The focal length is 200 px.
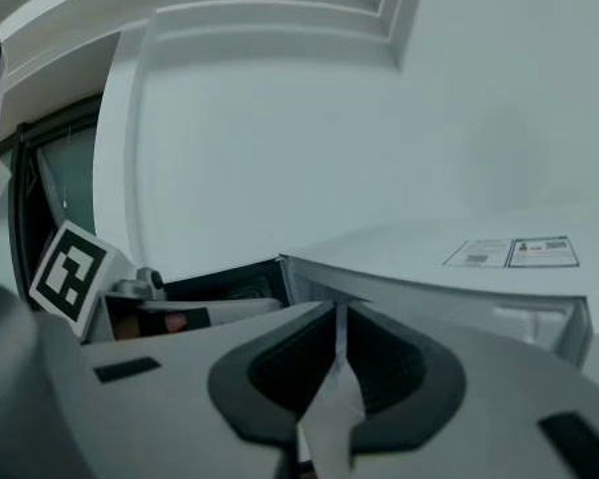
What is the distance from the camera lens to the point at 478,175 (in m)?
0.414

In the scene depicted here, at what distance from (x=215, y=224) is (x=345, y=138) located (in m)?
0.454

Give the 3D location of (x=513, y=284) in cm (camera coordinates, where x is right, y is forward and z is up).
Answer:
(10.5, 6.8, -2.9)

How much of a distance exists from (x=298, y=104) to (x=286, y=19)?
0.415m

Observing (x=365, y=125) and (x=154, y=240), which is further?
(x=365, y=125)

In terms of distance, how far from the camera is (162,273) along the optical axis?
0.492 m

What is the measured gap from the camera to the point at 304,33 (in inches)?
20.15

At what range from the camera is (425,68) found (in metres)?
0.453

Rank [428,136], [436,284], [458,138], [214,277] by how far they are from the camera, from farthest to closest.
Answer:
1. [428,136]
2. [458,138]
3. [214,277]
4. [436,284]

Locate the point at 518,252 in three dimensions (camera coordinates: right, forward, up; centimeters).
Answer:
(14.8, 9.1, -1.7)

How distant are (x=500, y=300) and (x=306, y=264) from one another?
0.209m

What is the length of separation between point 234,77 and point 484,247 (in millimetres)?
713

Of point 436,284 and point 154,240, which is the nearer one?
point 436,284

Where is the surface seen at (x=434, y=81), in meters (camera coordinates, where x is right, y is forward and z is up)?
(0.439, 0.440, 0.520)

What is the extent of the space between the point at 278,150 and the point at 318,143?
0.398 ft

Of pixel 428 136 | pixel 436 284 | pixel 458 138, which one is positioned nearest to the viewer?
pixel 436 284

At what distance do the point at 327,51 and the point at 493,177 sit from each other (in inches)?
27.99

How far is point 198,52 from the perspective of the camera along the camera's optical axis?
1.507 feet

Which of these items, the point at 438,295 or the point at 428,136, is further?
the point at 428,136

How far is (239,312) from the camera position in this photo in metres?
0.187

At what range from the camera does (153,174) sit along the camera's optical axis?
47.3cm

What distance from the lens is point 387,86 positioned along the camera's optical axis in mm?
577

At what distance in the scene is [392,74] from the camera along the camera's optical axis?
57.8cm
